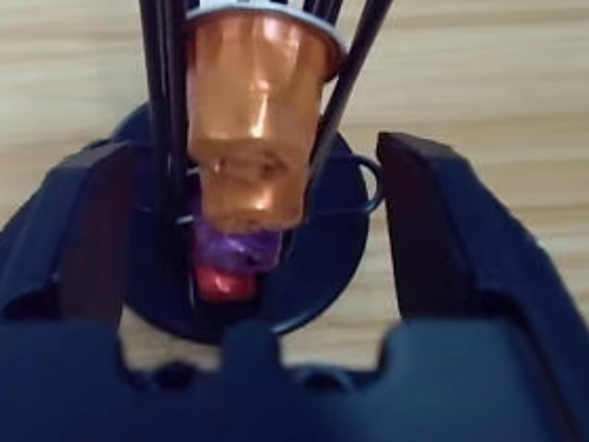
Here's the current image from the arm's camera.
> What's the range from the camera to the orange capsule at 253,116 (inches)?
It's 4.1 inches away.
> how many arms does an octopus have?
an octopus has eight arms.
> What's the camera's distance to the spot at 64,118 (inches)?
Looks like 9.9 inches.
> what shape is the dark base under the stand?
the base is round, like a disc.
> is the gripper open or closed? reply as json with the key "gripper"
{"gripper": "open"}
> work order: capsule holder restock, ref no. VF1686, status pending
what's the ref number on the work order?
it's VF1686
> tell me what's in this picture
a dark gripper reaches toward a black wire holder with shiny orange, purple and red capsules in it, on a light wood-grain surface.
